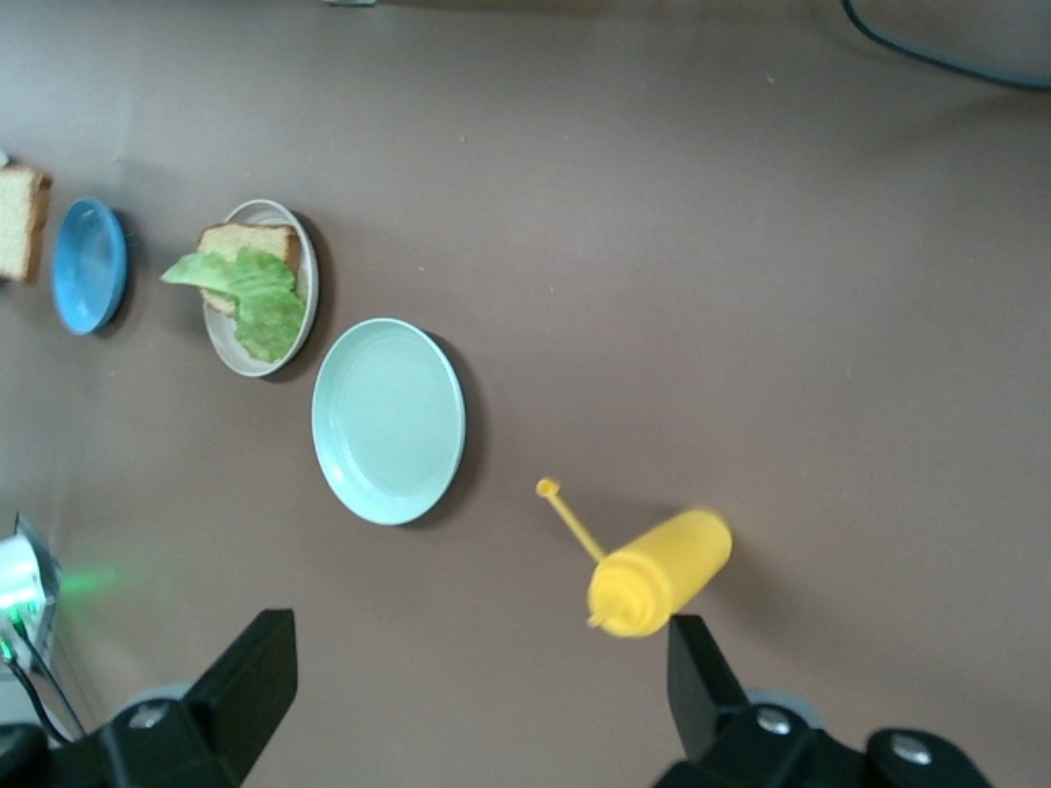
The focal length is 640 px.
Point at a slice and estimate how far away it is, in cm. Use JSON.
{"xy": [30, 187], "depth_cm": 100.1}
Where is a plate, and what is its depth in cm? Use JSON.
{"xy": [388, 398], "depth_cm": 63.4}
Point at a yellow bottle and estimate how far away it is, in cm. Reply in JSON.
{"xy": [647, 578], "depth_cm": 33.5}
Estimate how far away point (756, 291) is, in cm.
45.0
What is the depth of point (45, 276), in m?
1.06
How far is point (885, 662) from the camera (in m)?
0.41
